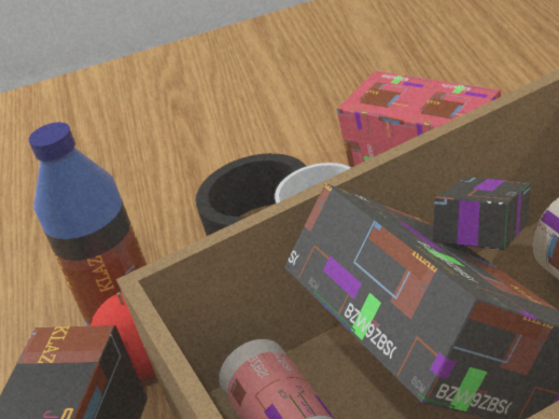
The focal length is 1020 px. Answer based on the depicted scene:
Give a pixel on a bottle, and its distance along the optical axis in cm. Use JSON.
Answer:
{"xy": [82, 219], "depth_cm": 72.9}

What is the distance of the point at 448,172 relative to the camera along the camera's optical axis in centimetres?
73.0

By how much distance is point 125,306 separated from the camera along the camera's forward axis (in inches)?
28.84

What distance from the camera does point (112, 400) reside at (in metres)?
0.686

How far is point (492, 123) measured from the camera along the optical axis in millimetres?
726

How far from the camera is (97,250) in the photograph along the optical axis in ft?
2.449

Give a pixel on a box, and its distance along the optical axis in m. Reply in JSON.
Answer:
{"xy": [437, 311], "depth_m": 0.531}

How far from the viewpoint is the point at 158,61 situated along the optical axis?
116.5 cm

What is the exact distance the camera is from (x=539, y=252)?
0.716 m

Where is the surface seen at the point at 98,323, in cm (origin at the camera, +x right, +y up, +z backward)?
(-12.9, -8.1, -73.3)

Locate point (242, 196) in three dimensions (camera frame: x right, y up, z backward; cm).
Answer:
(-3.2, 1.1, -88.6)

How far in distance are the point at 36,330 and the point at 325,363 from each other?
0.203 meters

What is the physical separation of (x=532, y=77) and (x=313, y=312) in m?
0.375

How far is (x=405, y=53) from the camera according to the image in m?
1.057
